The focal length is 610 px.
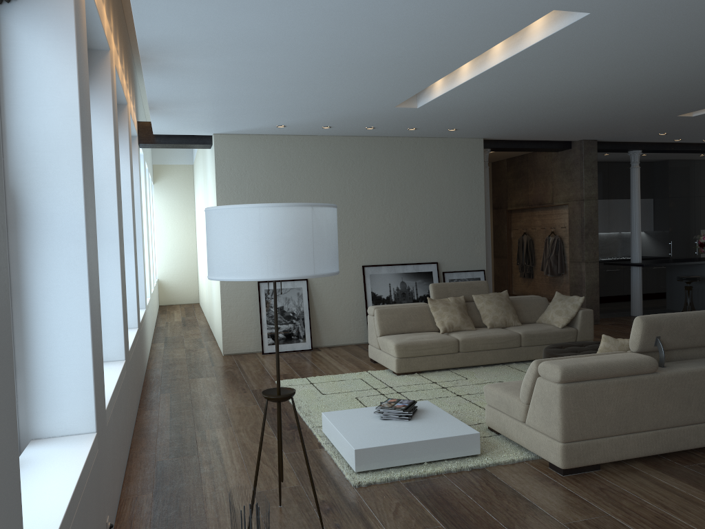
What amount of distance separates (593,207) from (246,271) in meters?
8.31

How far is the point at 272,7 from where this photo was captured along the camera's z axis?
3.80 meters

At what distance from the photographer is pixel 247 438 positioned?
4.80 m

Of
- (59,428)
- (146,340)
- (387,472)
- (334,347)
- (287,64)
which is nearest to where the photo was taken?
(59,428)

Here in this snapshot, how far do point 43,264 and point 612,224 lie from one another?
1262 cm

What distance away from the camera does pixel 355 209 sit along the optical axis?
8.77 meters

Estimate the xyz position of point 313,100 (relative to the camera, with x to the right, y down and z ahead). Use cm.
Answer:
(-41, -172, 639)

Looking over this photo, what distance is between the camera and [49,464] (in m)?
2.46

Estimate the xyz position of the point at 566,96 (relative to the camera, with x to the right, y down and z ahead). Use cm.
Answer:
(231, -182, 659)

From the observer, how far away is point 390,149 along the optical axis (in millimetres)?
8890

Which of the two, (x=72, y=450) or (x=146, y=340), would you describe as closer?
(x=72, y=450)

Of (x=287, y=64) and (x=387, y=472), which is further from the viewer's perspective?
(x=287, y=64)

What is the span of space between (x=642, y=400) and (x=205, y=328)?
27.2ft

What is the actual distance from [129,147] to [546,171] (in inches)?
287

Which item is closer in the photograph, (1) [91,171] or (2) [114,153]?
(1) [91,171]

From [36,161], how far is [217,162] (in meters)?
5.53

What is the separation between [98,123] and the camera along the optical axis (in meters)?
4.52

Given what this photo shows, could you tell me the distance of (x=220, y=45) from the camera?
14.8ft

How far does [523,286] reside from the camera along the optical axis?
11.9 m

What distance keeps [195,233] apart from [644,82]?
38.1 ft

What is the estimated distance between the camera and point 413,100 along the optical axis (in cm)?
695

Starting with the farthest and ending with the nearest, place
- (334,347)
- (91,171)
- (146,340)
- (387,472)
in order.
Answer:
(334,347) > (146,340) > (387,472) > (91,171)

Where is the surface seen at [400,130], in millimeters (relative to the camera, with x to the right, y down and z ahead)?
(659, -1844, 8408)
